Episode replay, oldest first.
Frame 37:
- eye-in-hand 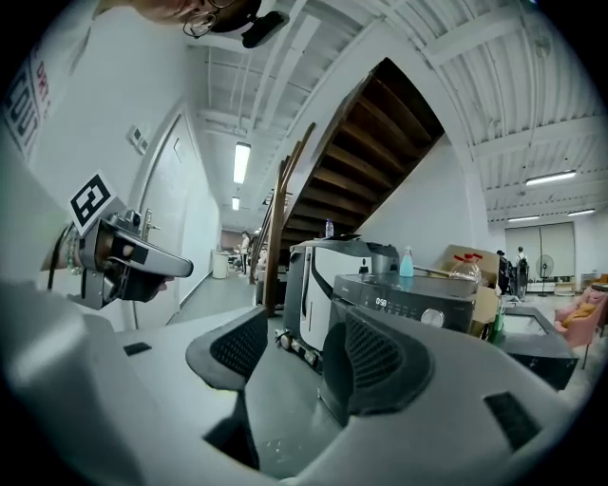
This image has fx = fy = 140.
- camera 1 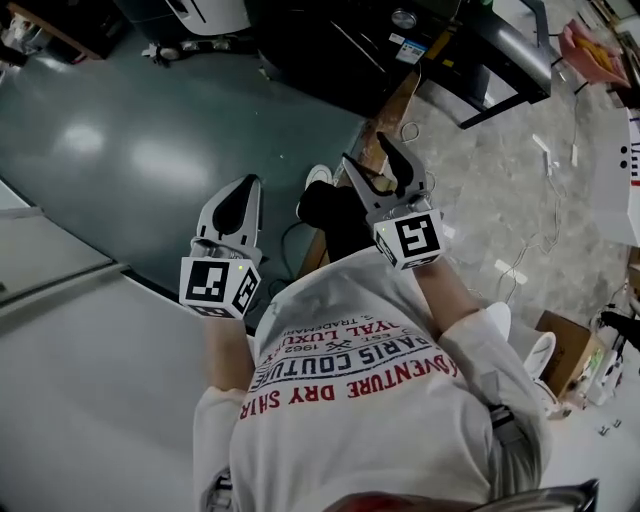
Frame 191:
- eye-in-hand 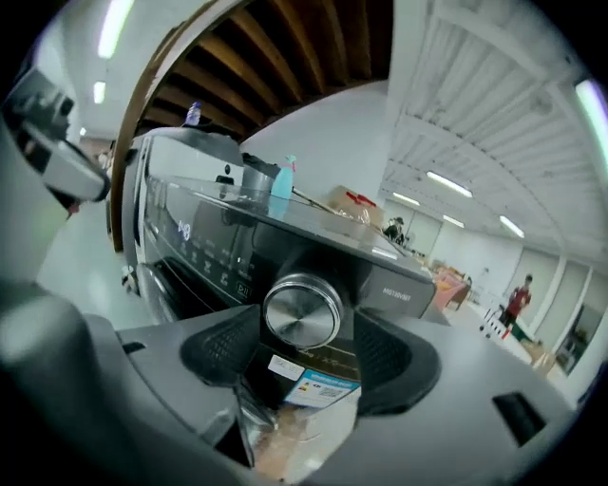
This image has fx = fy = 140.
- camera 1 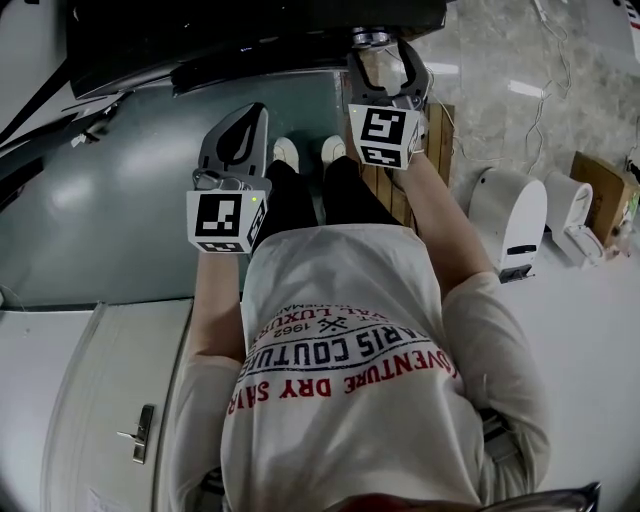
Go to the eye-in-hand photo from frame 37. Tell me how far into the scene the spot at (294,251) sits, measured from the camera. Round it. 1.3 m
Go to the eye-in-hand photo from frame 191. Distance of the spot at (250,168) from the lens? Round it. 1.1 m
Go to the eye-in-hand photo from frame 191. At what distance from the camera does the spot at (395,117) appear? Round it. 1.4 m
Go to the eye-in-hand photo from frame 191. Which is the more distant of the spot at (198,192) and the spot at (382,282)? the spot at (198,192)
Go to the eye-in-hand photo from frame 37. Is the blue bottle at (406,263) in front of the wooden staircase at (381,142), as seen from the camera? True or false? true
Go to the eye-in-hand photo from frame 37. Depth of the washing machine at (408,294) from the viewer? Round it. 0.4 m
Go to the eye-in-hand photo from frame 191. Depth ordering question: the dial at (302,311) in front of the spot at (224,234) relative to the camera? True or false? true
